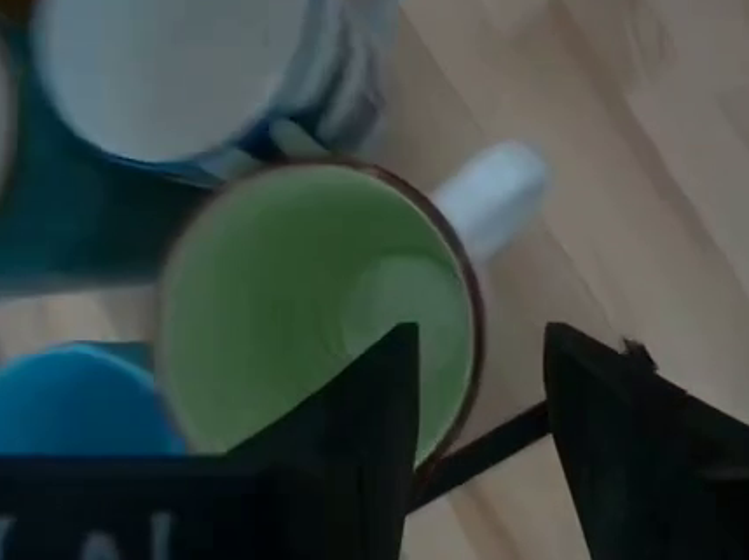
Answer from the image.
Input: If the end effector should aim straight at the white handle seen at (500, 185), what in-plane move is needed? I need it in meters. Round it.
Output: 0.01 m to the right and 0.02 m up.
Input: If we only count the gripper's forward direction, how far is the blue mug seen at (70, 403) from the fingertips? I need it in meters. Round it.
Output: 0.06 m from the fingertips.
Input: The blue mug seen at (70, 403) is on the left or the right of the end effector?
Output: The answer is left.
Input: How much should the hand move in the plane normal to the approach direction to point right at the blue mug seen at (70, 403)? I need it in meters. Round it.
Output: Shift 0.13 m to the left and 0.05 m down.
